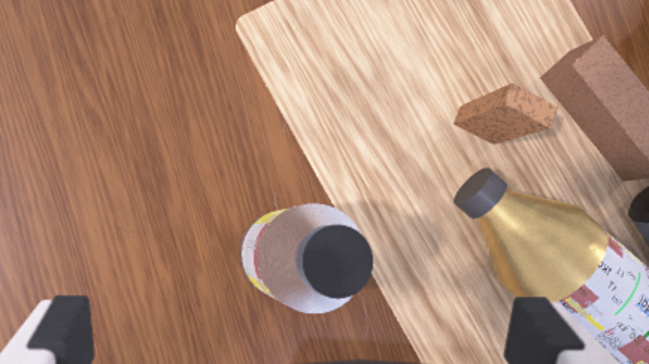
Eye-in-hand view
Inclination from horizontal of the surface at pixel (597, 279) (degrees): 10
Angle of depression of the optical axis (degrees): 74
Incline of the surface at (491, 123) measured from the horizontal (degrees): 90
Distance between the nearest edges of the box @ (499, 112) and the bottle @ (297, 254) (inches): 4.7
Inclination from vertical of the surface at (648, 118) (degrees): 90
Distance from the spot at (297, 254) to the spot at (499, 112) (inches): 6.8
